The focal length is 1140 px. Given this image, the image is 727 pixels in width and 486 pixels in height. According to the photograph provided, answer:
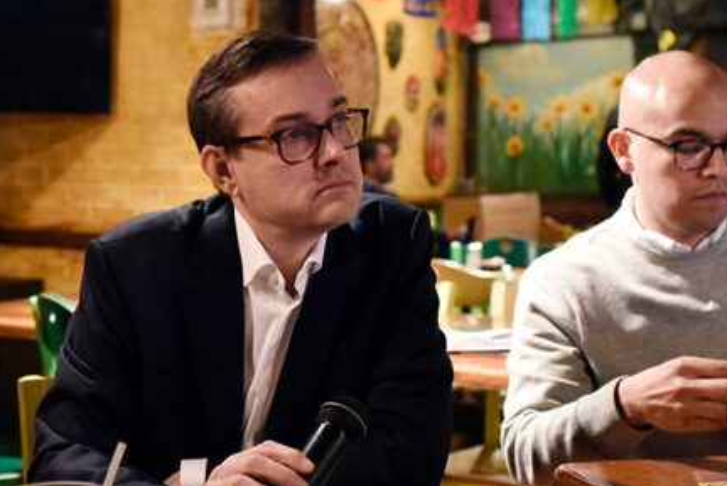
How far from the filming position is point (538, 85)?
38.5 feet

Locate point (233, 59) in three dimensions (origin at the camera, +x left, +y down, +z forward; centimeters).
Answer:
(21, -30, 182)

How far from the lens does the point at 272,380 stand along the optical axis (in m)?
1.82

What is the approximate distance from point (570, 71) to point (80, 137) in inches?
271

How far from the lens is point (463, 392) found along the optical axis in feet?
19.9

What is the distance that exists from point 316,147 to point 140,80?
160 inches

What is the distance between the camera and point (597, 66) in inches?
452

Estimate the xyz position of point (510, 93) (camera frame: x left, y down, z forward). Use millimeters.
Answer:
(-1493, -1531, 11814)

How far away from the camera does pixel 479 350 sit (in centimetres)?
359

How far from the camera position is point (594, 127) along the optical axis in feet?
37.9

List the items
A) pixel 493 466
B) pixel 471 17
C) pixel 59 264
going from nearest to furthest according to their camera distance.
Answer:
pixel 493 466 → pixel 59 264 → pixel 471 17

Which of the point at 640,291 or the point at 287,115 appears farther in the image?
the point at 640,291

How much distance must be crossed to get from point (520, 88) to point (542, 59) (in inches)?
14.1

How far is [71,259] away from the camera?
581cm

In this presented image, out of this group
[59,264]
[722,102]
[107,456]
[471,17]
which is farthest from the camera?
[471,17]

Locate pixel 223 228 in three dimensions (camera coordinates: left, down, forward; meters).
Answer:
(0.23, -0.02, 1.86)

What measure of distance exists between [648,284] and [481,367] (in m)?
1.11

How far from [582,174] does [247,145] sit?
1004 centimetres

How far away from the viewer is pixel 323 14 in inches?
355

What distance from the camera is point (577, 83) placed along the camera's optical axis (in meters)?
11.6

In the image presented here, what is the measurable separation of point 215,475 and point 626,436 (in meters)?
0.83

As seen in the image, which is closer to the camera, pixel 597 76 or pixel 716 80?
pixel 716 80

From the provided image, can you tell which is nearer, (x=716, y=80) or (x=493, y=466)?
(x=716, y=80)
